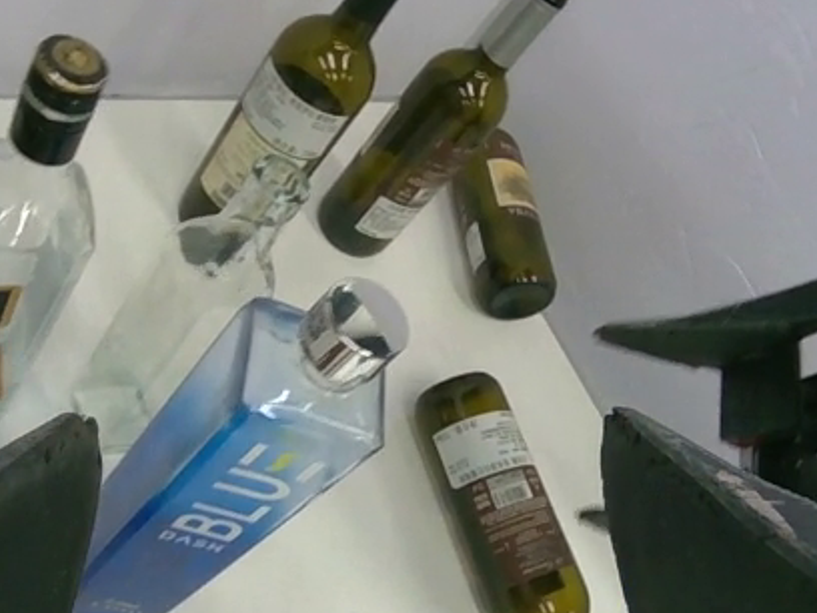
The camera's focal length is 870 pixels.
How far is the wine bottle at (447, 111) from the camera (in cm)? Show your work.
Physical span ≈ 7.0 cm
Endpoints: (413, 82), (482, 140)
Span in the image = √((482 − 413)² + (140 − 82)²) = 90 px
Depth = focal length × physical span / span in the image = 870 × 7.0 / 90 = 67.7 cm
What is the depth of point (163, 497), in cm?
36.9
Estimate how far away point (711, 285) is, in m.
0.816
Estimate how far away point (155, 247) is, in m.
0.672
